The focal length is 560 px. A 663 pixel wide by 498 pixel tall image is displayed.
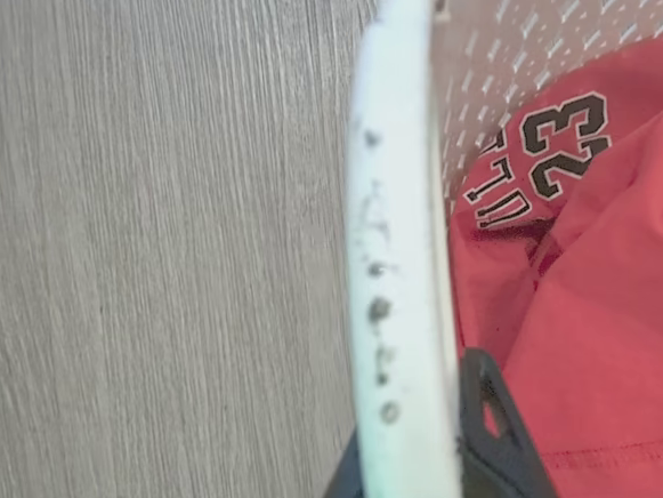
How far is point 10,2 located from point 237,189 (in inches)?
6.42

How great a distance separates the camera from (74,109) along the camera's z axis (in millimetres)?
353

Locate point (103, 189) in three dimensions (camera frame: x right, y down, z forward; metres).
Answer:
(-0.125, -0.033, 0.348)

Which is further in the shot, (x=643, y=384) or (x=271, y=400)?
(x=271, y=400)

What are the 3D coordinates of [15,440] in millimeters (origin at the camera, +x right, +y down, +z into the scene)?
(-176, 109, 346)

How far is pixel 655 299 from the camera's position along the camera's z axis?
135 millimetres

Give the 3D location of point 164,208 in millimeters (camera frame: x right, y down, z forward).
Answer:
(-91, -22, 344)

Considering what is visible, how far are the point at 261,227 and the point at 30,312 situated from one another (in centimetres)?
13.6

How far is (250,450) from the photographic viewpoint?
1.083 feet

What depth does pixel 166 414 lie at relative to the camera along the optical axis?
33.6cm

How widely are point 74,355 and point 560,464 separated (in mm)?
286

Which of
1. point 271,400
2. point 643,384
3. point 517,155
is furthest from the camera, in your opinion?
point 271,400

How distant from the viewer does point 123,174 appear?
348 mm

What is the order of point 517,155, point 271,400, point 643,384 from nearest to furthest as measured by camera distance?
point 643,384 → point 517,155 → point 271,400

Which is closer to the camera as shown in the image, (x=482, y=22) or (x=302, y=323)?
(x=482, y=22)

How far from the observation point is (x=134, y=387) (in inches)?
13.35

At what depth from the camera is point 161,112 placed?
1.145 feet

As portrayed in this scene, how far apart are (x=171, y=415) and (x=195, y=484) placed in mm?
42

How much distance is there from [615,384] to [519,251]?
6.2cm

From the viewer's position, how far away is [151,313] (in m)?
0.341

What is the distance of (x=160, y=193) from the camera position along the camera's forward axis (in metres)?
0.345

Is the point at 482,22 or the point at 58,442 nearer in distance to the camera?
the point at 482,22

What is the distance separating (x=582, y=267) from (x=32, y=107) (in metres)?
0.324
